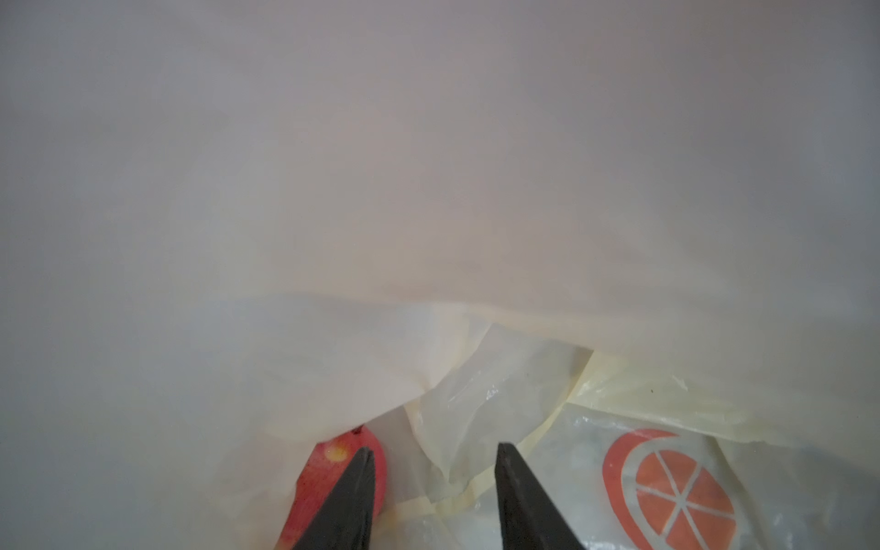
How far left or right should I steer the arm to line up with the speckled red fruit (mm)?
64 left
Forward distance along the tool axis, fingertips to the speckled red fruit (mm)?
65
